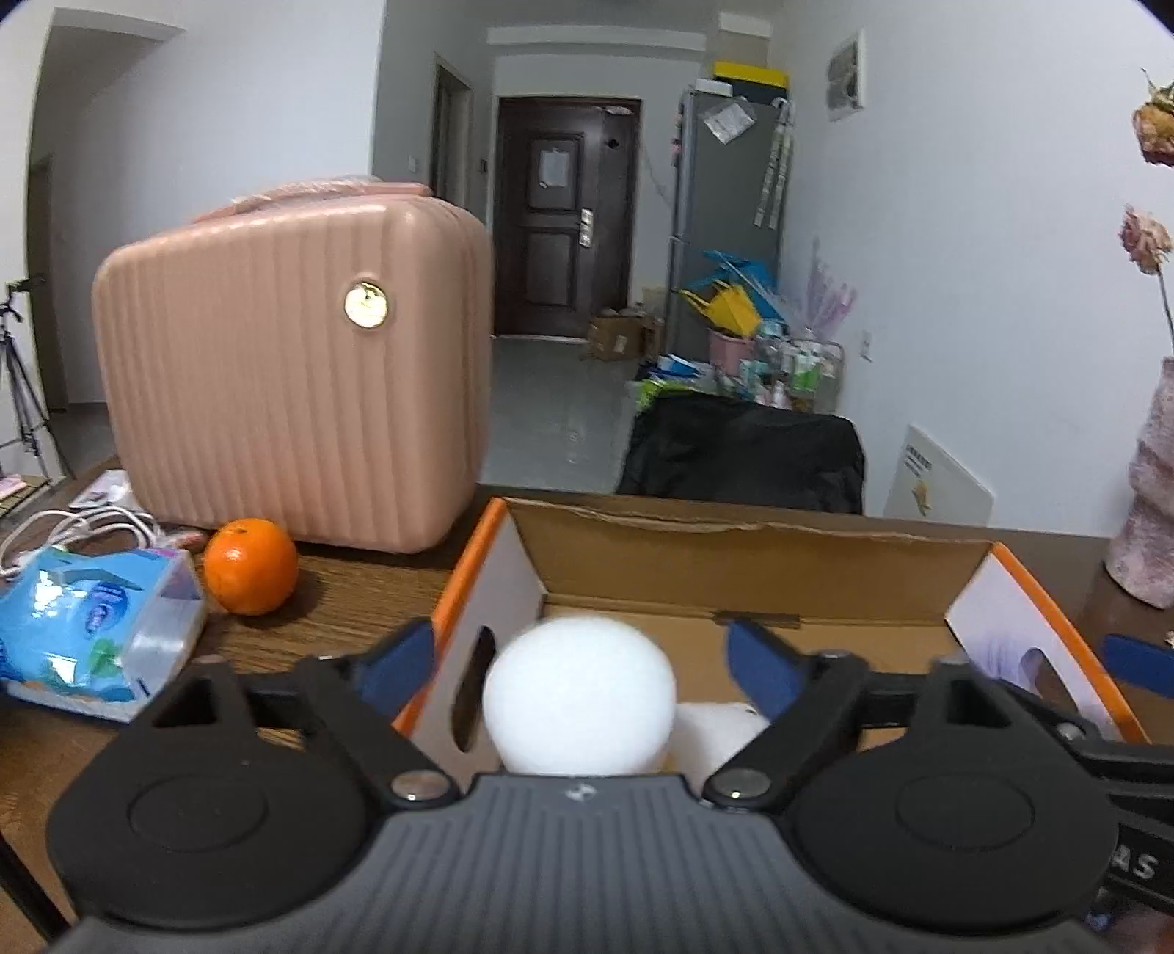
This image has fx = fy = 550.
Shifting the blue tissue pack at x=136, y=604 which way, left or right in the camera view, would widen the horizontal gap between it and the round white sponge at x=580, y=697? Left.
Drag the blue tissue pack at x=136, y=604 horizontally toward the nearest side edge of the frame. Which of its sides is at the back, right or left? Right.
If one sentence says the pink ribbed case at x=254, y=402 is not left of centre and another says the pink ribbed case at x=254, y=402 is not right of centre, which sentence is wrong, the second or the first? The first.
